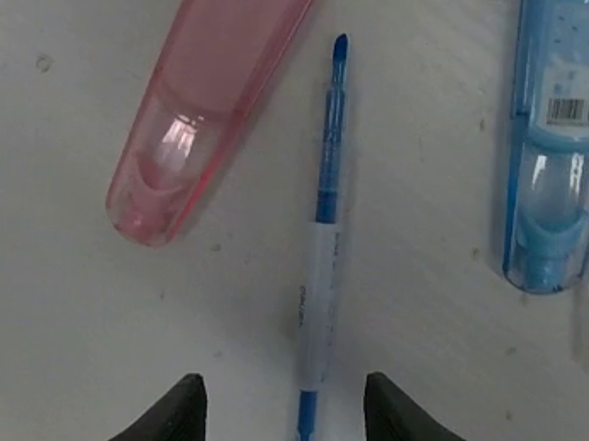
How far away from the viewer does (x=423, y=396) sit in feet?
0.613

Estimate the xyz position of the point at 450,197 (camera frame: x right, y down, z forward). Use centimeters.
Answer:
(4.0, -0.6, 17.2)

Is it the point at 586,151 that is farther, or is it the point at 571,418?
the point at 571,418

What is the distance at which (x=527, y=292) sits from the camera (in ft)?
0.547

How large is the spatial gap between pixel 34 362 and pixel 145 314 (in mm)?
40

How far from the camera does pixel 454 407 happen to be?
0.187 metres

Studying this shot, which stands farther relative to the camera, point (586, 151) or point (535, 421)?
point (535, 421)

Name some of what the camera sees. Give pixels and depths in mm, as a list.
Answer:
- blue marker (579,82): 149 mm
- pink marker (219,73): 159 mm
- thin blue pen (318,260): 172 mm

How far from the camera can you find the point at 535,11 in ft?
0.488

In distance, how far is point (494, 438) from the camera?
0.188 metres

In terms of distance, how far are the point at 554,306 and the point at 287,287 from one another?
71 millimetres

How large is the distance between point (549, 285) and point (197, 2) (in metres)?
0.107

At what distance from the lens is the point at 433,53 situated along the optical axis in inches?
6.46

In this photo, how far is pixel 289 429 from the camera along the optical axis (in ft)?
0.637

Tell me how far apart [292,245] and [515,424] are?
8.2cm

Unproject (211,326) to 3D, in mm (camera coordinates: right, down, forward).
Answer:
(-24, 30, 189)

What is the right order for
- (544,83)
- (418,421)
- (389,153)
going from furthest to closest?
1. (389,153)
2. (544,83)
3. (418,421)

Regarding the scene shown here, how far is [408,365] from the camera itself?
0.606 ft
